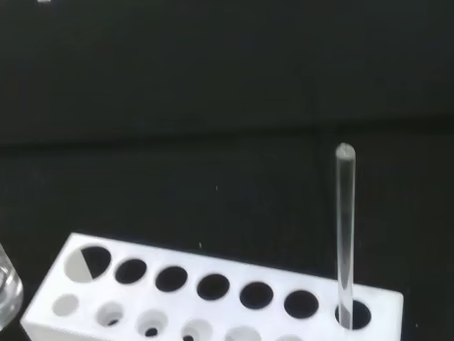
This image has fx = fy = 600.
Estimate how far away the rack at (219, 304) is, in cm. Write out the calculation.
Actual span ≈ 23.2 cm
Edge pixels: (34, 295), (402, 295)
Apparent span = 402 - 34 = 368 px
Distance from the camera = focal length * actual span / apparent span = 600 * 23.2 / 368 = 37.8 cm
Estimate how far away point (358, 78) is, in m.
0.673
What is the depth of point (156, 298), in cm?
38.0
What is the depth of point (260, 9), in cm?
79.4
